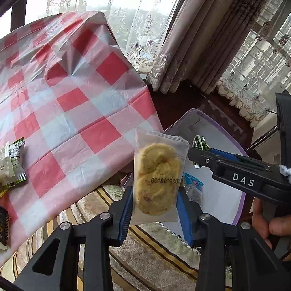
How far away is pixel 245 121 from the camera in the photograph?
1414 mm

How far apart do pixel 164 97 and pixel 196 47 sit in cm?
61.8

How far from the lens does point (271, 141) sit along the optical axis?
1.044 m

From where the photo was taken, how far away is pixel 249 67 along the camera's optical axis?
1049 millimetres

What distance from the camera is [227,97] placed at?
1415 millimetres

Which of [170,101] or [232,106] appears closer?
[170,101]

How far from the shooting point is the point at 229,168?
103mm

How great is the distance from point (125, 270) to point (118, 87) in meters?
0.301

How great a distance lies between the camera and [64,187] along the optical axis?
16.4 centimetres

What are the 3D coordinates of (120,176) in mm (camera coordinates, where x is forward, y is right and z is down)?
(215, -40, 49)

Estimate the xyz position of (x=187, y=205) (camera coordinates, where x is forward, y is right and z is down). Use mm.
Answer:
(86, 29, 41)

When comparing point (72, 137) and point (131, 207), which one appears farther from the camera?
point (72, 137)

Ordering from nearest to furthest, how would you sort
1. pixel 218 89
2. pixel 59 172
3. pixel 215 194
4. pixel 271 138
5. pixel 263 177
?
pixel 263 177 → pixel 59 172 → pixel 215 194 → pixel 271 138 → pixel 218 89

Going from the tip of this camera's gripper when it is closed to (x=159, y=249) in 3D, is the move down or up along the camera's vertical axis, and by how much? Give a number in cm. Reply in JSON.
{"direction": "down", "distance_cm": 6.2}

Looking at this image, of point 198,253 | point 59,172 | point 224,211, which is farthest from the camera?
point 224,211

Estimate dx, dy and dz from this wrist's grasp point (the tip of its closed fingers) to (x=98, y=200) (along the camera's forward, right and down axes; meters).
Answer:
(0.032, -0.069, 0.025)

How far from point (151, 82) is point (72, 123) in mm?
1076

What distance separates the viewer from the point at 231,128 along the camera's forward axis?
59.54 inches

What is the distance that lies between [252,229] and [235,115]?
6.081 feet

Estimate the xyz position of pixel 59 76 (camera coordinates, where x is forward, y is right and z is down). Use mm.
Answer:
(261, -214, -175)

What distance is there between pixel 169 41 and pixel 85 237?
3.650 ft

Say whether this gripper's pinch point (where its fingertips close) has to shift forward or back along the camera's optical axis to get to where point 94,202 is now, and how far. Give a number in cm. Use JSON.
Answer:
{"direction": "forward", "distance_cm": 2.6}

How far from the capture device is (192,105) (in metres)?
1.445

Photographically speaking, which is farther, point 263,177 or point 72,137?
point 72,137

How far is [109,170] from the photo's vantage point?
197mm

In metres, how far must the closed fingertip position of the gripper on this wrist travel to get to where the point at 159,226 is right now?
0.060

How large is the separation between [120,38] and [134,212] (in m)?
1.003
